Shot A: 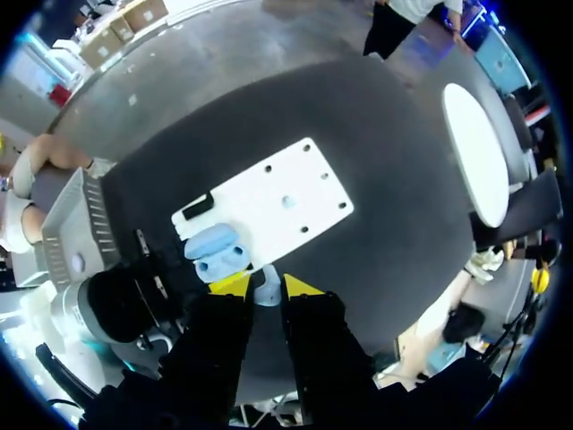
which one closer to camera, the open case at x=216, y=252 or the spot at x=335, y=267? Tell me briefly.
The open case at x=216, y=252 is closer to the camera.
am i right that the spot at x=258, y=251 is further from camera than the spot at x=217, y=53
No
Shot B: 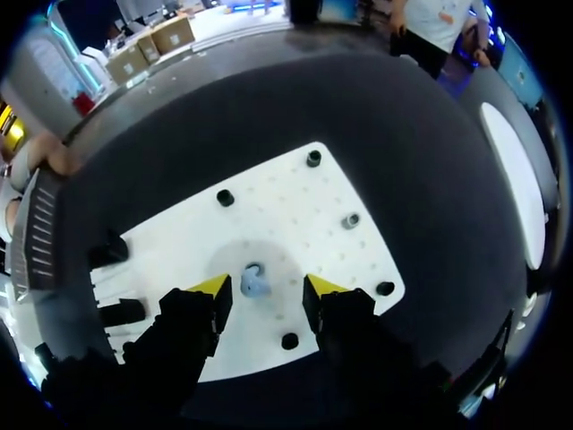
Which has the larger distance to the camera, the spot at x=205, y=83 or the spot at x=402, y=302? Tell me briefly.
Farther: the spot at x=205, y=83
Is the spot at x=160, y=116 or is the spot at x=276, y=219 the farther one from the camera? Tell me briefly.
The spot at x=160, y=116.
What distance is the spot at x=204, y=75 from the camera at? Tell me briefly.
About 0.244 m from the camera.
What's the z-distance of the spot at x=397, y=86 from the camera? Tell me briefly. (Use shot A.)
0.351 m, roughly.
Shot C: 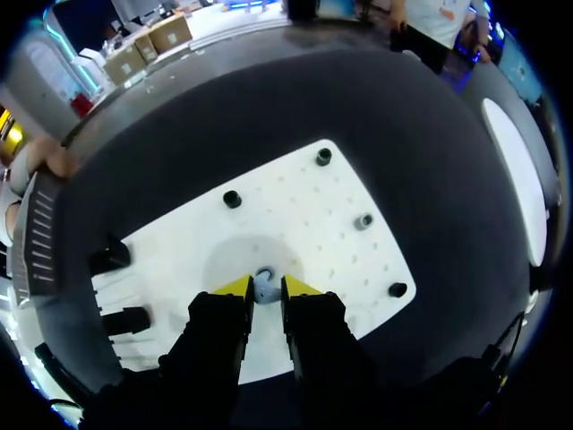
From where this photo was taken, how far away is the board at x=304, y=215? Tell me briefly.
The board at x=304, y=215 sits about 0.137 m away.
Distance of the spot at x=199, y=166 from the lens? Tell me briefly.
I'd estimate 0.164 m.
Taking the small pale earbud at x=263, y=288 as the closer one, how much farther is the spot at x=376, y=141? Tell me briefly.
About 0.065 m further away.
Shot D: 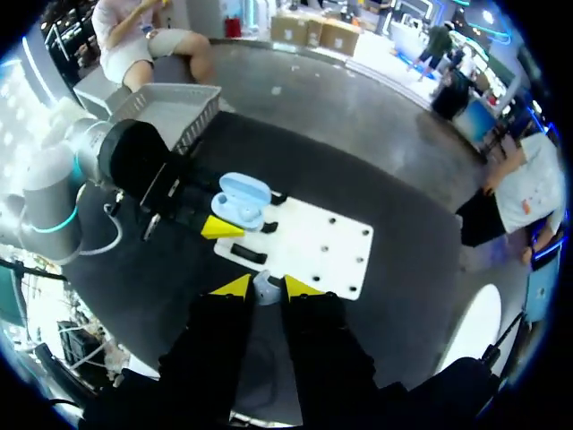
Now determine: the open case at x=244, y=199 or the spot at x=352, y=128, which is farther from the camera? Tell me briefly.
The spot at x=352, y=128 is farther.
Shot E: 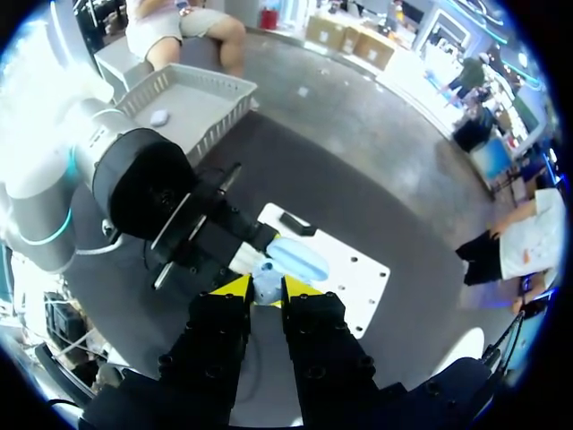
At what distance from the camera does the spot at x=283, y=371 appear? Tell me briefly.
Around 0.254 m.
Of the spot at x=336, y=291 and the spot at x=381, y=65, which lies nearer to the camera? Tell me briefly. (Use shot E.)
The spot at x=336, y=291 is nearer the lens.
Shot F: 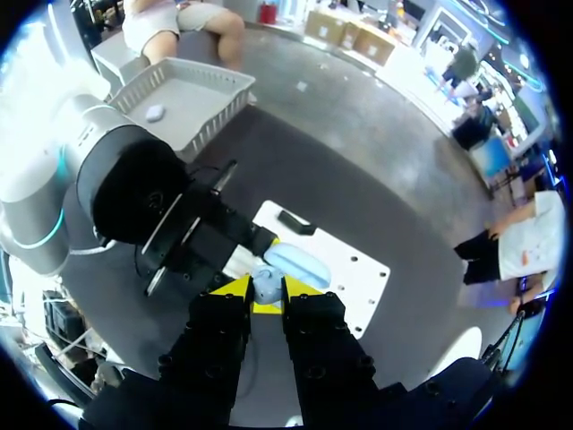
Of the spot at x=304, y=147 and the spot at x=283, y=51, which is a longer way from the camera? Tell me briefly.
The spot at x=283, y=51 is further away.
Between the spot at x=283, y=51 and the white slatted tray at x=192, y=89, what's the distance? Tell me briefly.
roughly 1.968 m
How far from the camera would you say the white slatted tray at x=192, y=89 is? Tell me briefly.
About 0.409 m.
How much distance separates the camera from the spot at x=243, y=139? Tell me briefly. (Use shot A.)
The depth is 0.335 m.
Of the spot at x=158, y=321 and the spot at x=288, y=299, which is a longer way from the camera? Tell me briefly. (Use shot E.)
The spot at x=158, y=321 is further.
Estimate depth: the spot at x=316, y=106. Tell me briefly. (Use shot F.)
Close to 1.370 m.
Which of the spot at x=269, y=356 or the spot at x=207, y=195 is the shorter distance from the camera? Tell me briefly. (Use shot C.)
It's the spot at x=269, y=356.
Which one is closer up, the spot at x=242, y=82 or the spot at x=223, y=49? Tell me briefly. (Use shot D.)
Closer: the spot at x=242, y=82
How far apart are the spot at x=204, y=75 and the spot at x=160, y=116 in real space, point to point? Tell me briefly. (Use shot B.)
Roughly 0.107 m.
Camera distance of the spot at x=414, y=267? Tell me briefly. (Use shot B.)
The depth is 0.124 m.
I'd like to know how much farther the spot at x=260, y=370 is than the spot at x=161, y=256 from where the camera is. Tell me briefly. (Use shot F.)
Looks like 0.134 m.
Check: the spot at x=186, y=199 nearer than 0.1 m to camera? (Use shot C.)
No
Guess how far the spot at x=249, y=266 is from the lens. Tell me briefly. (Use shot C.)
The camera is 0.128 m from the spot at x=249, y=266.
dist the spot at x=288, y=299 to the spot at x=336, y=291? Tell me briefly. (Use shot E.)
About 0.265 m apart.
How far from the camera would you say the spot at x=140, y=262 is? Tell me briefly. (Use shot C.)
0.134 m.
